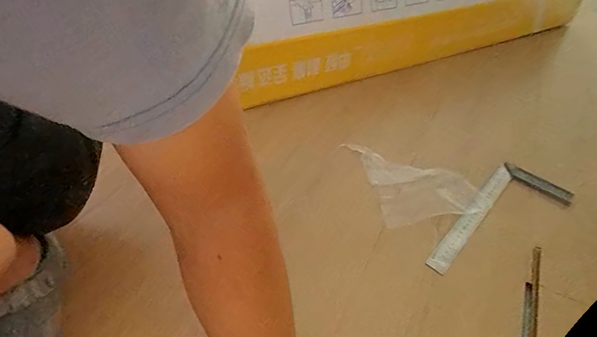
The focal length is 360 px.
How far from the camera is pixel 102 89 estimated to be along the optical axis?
165mm

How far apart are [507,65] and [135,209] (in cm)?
95.7

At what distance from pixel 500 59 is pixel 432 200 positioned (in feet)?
2.005

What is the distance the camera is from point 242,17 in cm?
20.8

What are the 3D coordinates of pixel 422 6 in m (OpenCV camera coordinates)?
(0.282, -0.368, 0.819)

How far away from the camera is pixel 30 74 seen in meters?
0.150

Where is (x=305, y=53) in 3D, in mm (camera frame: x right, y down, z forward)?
(14, -239, 752)

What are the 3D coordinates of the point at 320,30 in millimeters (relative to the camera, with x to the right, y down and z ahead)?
(44, -273, 714)

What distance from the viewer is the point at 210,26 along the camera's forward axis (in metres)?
0.182

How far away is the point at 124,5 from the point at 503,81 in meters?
1.024

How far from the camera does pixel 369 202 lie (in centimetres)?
59.6

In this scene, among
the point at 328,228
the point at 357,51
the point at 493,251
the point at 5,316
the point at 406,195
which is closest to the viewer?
the point at 5,316

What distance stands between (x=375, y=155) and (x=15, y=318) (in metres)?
0.548

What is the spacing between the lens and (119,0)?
5.75 inches

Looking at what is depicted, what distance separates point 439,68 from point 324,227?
23.62 inches

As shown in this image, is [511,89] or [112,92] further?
[511,89]

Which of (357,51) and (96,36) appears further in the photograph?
(357,51)

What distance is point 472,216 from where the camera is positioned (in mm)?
554

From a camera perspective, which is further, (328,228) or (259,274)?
(328,228)

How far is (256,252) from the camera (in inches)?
11.05

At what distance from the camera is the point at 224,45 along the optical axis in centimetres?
19.6

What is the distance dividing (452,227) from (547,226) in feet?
0.440

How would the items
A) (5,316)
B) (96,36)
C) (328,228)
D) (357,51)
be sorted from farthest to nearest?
(357,51), (328,228), (5,316), (96,36)
